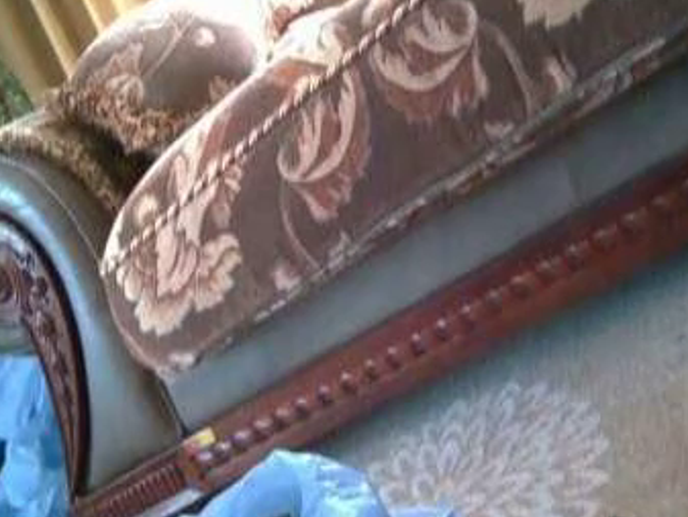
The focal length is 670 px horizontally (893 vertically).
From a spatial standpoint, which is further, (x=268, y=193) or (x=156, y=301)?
(x=156, y=301)

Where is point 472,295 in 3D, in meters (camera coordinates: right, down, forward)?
(0.181, 0.039, 0.915)

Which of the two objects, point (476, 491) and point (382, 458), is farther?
point (382, 458)

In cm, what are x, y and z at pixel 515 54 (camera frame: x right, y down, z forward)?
(19.6, -17.4, 75.1)

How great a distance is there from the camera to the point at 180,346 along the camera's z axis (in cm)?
95.8

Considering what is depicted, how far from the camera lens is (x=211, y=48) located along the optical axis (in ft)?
3.672

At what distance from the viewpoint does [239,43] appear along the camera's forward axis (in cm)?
117.5

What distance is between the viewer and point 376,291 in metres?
0.957

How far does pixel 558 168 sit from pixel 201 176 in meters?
0.469

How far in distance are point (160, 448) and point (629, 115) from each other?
0.813 metres

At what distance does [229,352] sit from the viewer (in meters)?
1.035

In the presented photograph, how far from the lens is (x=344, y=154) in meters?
0.834

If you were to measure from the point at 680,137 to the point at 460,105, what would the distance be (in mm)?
289

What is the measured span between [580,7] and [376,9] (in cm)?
23.9

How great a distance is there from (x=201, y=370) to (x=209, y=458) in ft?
0.369

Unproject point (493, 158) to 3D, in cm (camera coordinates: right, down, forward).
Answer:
(17.9, -8.9, 78.4)

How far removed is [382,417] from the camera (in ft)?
3.745

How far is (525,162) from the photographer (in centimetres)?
85.3

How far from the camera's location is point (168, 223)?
92.8 centimetres

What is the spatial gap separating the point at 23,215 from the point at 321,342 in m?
0.473

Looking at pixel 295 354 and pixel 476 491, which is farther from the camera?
pixel 295 354

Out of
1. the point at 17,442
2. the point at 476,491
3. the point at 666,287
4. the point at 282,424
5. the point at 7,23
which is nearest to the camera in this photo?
the point at 476,491

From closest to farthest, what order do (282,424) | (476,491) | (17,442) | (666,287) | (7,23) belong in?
1. (476,491)
2. (666,287)
3. (282,424)
4. (17,442)
5. (7,23)
